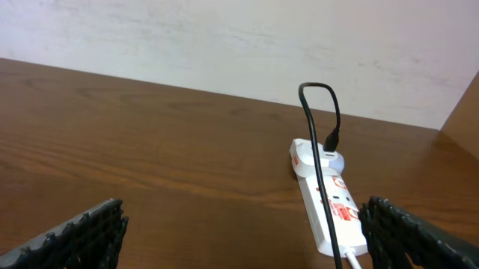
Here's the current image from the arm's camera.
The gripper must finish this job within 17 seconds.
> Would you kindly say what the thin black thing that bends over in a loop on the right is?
It is a black electrical cable.
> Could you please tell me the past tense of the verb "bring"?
Brought
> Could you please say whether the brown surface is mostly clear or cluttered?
The brown surface is mostly clear.
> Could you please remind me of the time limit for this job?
17 seconds
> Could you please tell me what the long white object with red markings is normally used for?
It is normally used to supply mains power to several electrical devices.
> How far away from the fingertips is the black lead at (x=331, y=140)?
about 29.0 cm
